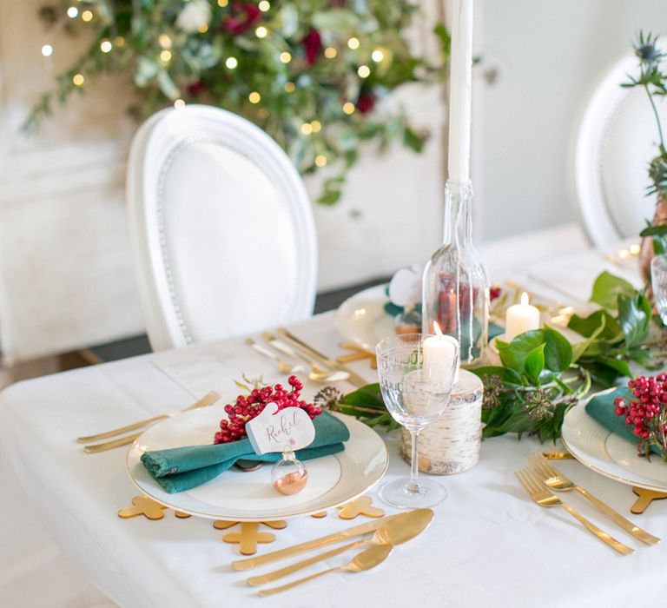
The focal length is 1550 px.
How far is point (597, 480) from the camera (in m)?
1.68
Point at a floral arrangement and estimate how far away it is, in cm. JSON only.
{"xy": [550, 366], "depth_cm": 183.4}
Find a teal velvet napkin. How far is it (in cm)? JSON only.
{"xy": [227, 453], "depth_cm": 165.8}
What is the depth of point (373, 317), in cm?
213.8
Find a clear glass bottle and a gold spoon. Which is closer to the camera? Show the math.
Clear glass bottle: pixel (457, 280), depth ≈ 187.9 cm
Gold spoon: pixel (379, 537), depth ≈ 157.8 cm
Depths: 157.8 < 187.9
Answer: gold spoon
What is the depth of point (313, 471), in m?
1.68
